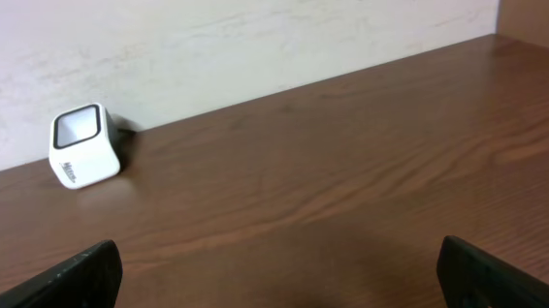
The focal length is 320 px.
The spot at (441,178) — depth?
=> ~12.7 inches
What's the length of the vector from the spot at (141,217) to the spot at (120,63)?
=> ~11.6 inches
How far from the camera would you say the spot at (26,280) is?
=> ~13.5 inches
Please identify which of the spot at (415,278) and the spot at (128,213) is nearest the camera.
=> the spot at (415,278)
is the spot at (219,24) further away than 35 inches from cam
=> no
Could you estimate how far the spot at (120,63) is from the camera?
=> ~21.1 inches
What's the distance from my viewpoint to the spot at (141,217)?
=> ~15.2 inches
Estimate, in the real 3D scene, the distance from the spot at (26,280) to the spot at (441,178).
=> ~18.1 inches
